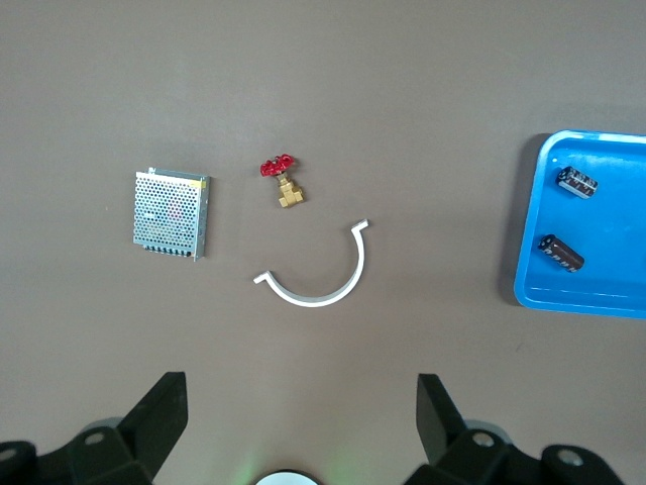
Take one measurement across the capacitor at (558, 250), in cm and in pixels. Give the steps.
Physical span ≈ 7.3 cm
Endpoints: (542, 238), (581, 268)
Apparent span = √((581 - 542)² + (268 - 238)²) = 49 px
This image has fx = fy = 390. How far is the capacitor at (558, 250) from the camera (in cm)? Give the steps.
Distance = focal length × physical span / apparent span = 390 × 7.3 / 49 = 58.1 cm
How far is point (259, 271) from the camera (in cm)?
63.6
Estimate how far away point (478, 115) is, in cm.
56.9
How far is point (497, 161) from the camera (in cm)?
58.1
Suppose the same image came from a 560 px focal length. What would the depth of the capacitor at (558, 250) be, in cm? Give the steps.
Distance = focal length × physical span / apparent span = 560 × 7.3 / 49 = 83.4 cm
